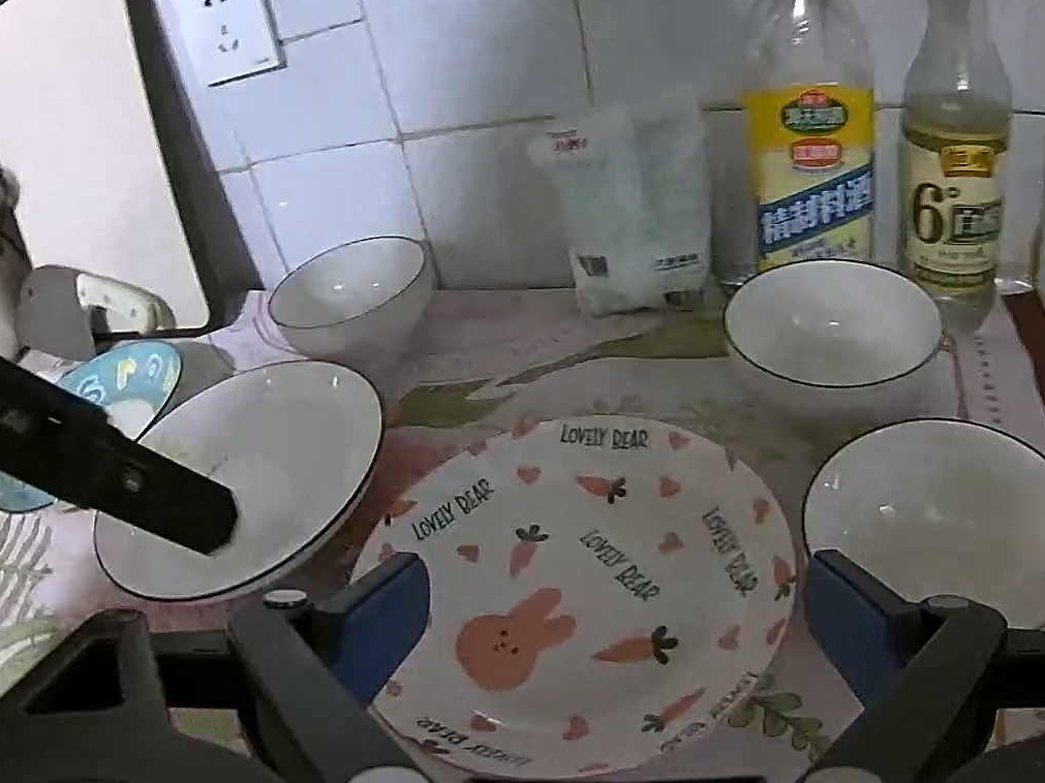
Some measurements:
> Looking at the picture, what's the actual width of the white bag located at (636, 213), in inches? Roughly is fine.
About 4 in across.
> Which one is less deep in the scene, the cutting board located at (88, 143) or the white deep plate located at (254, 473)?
Pretty sure it's the white deep plate.
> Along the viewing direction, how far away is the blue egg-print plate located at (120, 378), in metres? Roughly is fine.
0.55 m, roughly.
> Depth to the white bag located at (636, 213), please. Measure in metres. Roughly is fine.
It's about 0.48 m away.
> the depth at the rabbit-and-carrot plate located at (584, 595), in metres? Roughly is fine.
About 0.35 m from the camera.
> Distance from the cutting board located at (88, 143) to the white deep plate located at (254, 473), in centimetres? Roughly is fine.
Best guess: 36 cm.
